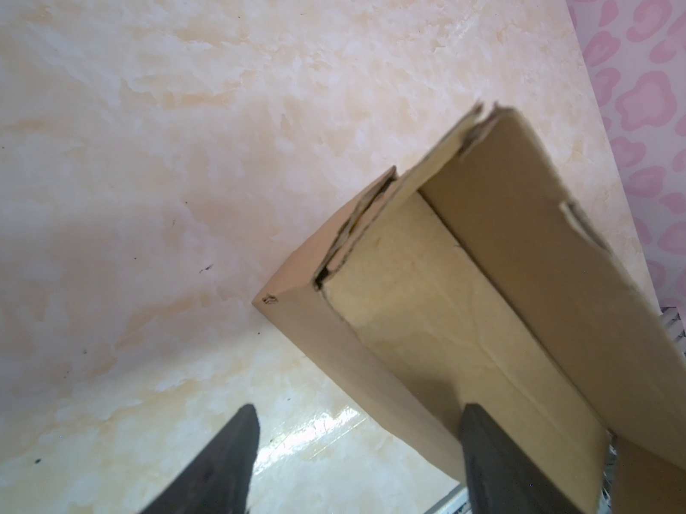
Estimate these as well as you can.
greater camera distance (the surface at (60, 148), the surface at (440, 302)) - the surface at (60, 148)
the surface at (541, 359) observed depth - 11.9 centimetres
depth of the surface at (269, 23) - 26.4 centimetres
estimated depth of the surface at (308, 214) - 24.9 centimetres
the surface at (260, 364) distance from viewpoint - 21.5 centimetres
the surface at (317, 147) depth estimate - 26.3 centimetres
